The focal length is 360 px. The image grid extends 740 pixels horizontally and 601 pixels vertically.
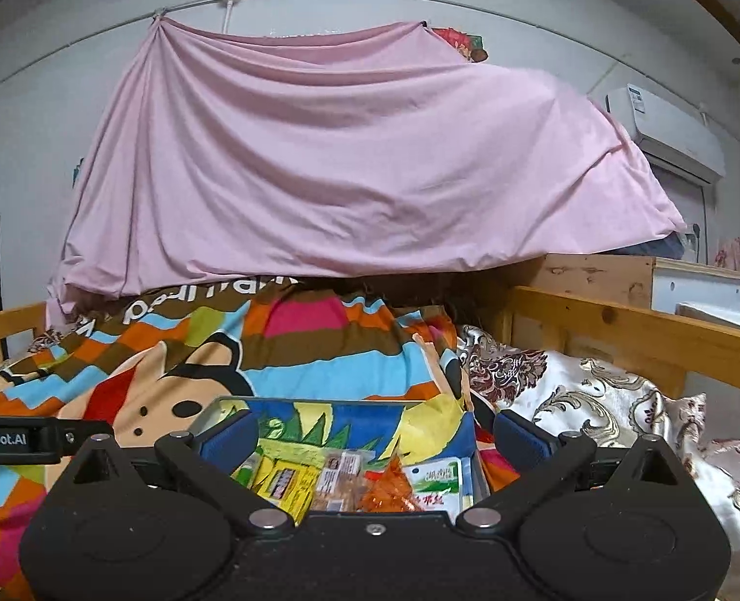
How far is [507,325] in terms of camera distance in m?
0.740

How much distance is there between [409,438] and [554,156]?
609 mm

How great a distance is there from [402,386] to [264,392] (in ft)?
0.684

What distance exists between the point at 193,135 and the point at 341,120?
1.329ft

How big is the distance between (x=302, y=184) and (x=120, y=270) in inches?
20.52

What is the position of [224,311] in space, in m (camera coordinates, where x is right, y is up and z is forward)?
(-0.263, -0.018, 0.622)

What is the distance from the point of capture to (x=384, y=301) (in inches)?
28.76

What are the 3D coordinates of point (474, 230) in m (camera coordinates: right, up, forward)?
(0.199, 0.136, 0.673)

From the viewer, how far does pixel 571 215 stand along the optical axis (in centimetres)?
62.2

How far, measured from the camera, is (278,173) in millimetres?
736

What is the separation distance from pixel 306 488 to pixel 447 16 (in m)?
1.470

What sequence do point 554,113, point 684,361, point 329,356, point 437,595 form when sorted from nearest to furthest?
point 437,595
point 684,361
point 329,356
point 554,113

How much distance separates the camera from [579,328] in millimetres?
492

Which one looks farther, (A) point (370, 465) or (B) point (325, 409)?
(B) point (325, 409)

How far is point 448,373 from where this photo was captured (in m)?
0.531

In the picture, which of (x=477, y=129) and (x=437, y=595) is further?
(x=477, y=129)

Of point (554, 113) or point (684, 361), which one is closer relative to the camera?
point (684, 361)

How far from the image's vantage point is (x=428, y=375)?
21.12 inches

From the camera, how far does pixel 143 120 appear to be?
0.836 meters

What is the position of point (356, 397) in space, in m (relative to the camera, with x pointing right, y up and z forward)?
(-0.020, -0.140, 0.515)

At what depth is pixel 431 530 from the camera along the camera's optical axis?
2.02 inches

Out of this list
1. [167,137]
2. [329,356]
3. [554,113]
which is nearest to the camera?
[329,356]

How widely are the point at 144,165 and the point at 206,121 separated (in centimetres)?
22.7
